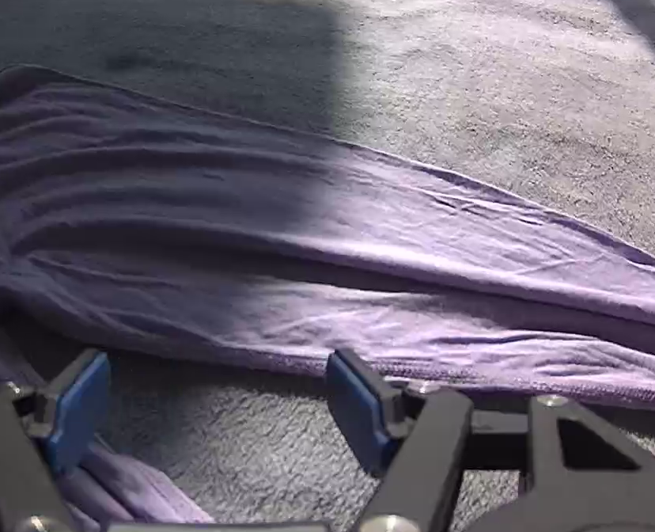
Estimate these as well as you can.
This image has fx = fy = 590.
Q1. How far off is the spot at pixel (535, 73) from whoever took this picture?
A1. About 14.0 inches from the camera.

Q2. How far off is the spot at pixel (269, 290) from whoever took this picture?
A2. About 9.4 inches from the camera.

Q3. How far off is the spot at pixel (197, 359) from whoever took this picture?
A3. About 8.4 inches from the camera.

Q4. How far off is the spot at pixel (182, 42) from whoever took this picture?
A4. About 15.9 inches from the camera.

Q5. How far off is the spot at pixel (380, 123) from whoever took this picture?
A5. About 12.7 inches from the camera.

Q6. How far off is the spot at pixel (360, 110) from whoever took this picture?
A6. About 13.2 inches from the camera.

